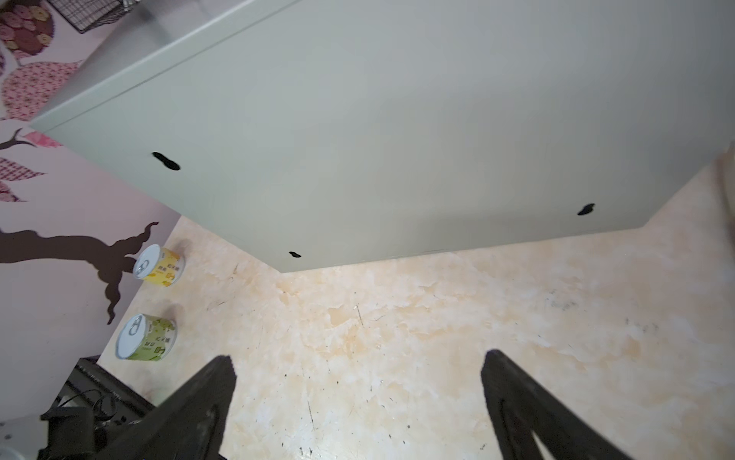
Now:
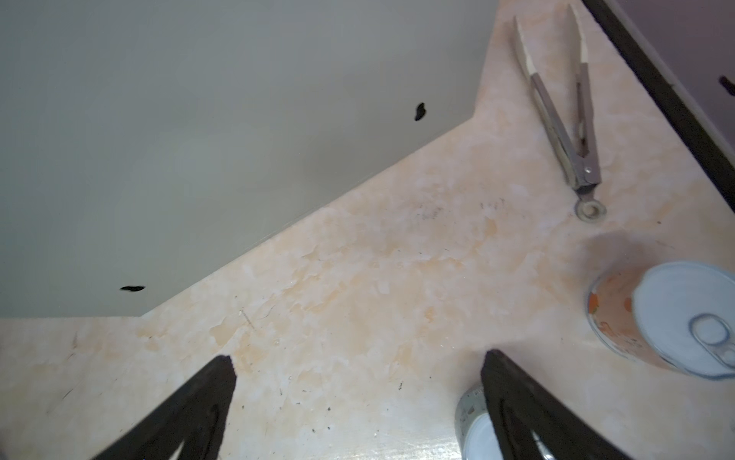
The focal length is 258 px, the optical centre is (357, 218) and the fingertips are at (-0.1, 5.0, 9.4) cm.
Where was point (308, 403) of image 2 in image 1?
[391, 411]
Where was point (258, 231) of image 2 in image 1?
[392, 251]
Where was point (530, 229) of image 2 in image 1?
[686, 373]
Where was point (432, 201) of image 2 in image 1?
[566, 292]
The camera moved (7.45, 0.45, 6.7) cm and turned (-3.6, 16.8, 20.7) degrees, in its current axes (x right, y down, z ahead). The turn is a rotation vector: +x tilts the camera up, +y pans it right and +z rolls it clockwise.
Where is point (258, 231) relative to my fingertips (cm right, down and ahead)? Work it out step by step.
Match in image 1: (392, 251)
Lens distortion: small
With the camera's turn undone = (392, 251) rotated by (3.6, -16.8, -20.7) degrees = (324, 234)
Parallax in x = 324 - 258 = 66 px
Pixels from centre = 324 - 357 = -33 px
Depth = (focal length * move right - pixels from centre * move ahead) / parallax = (258 * 7.45 - (-33) * 6.7) / 66 = (1922.1 - (-221.1)) / 66 = 2143.2 / 66 = 32.5 cm
Right of the camera = (x - centre x) * depth / focal length = (258 - 357) * 32.5 / 258 = -12.5 cm
Down from the camera = (y - centre y) * depth / focal length = (231 - 218) * 32.5 / 258 = 1.6 cm
From the fingertips = (right, down, depth) - fingertips = (-12.5, 1.6, 32.5) - (-0.1, 5.0, 9.4) = (-12.4, -3.4, 23.1) cm
If I closed now, would that point be between the fingertips? no
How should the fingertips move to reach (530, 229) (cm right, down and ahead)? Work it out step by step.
Match in image 1: (686, 373)
Lens distortion: small, but non-square pixels can throw off triangulation
Depth ~ 27.9 cm
Right of the camera = (x - centre x) * depth / focal length = (530 - 357) * 27.9 / 258 = 18.7 cm
Down from the camera = (y - centre y) * depth / focal length = (229 - 218) * 27.9 / 258 = 1.2 cm
From the fingertips = (right, down, depth) - fingertips = (18.7, 1.2, 27.9) - (-0.1, 5.0, 9.4) = (18.8, -3.8, 18.5) cm
If I closed now, would that point be between the fingertips? no
